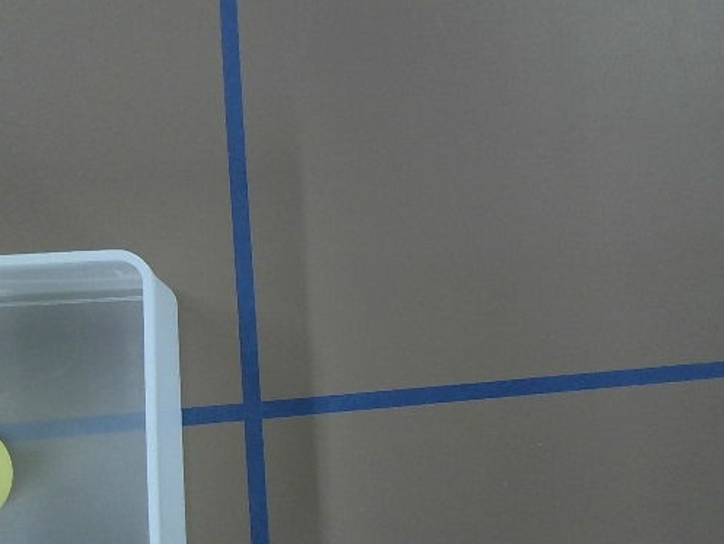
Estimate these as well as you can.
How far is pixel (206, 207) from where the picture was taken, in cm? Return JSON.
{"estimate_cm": 39.9}
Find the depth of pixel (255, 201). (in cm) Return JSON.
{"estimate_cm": 40.2}
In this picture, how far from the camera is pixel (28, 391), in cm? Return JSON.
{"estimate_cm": 38.4}
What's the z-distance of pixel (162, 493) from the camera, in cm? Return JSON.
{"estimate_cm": 30.8}
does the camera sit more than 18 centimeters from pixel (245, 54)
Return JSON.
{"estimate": true}
